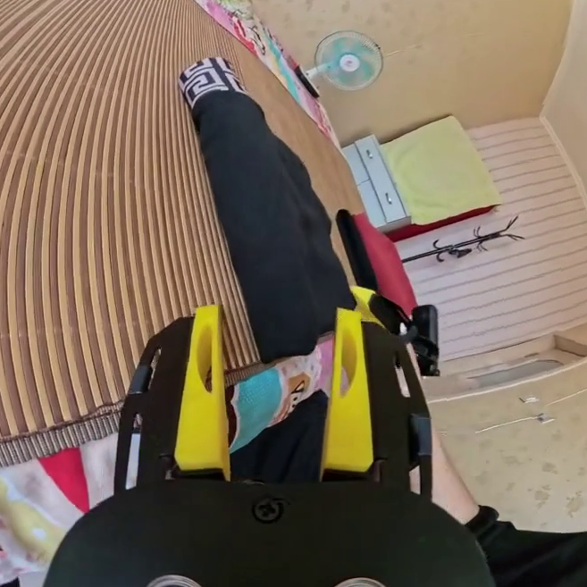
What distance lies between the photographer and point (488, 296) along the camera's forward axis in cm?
211.4

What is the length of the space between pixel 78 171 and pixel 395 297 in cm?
82.5

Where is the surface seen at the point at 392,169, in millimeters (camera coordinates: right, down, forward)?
(960, -1204, 2194)

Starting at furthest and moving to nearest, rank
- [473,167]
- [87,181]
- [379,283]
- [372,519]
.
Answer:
[473,167]
[379,283]
[87,181]
[372,519]

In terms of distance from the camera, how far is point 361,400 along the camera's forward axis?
0.076 meters

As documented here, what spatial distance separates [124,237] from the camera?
0.428 ft

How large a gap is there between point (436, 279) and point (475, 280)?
417 mm

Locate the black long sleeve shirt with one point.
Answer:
(265, 232)

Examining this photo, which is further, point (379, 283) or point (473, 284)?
point (473, 284)

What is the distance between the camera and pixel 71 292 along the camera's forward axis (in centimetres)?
9.5

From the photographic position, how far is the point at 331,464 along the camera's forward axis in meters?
0.059

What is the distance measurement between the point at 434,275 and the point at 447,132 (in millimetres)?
1463

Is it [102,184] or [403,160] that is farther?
[403,160]

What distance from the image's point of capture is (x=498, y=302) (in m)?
2.061

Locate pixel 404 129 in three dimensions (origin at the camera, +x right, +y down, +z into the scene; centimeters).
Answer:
(113.0, -166.5, 214.1)

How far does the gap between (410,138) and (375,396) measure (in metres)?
2.803

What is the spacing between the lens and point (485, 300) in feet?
6.987

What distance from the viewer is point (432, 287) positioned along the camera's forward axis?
2403 mm
